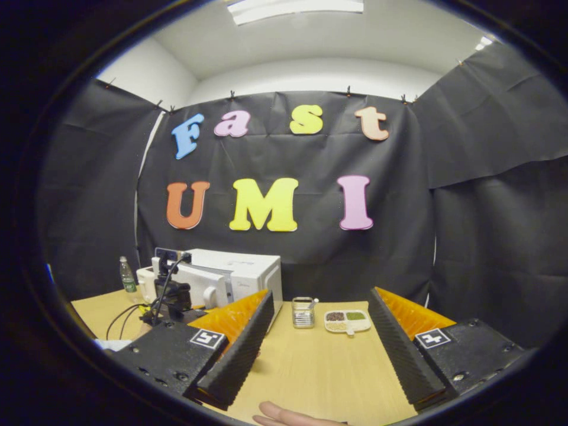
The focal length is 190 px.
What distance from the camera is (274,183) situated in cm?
98.1

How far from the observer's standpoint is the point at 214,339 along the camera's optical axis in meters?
0.068

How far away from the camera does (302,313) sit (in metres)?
0.551

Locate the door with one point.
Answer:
(194, 284)

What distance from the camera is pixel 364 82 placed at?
1332mm

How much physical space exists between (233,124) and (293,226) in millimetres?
820

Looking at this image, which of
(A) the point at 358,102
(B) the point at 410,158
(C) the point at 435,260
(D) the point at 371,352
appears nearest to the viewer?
(D) the point at 371,352

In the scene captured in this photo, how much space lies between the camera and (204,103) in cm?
112.9

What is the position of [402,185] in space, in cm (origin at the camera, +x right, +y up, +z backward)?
(61.2, 17.0, -85.2)

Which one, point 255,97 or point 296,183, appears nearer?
point 296,183

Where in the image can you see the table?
[313,367]

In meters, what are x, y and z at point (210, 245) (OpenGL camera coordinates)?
(-0.407, -0.197, -0.974)

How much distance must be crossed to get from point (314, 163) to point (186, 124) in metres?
0.970

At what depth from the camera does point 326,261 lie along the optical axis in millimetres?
863

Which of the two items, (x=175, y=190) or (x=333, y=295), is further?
(x=175, y=190)

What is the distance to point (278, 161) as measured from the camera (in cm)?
99.7

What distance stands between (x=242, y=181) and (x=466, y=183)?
1128 mm

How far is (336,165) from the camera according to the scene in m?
0.930

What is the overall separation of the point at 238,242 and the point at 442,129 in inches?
51.64
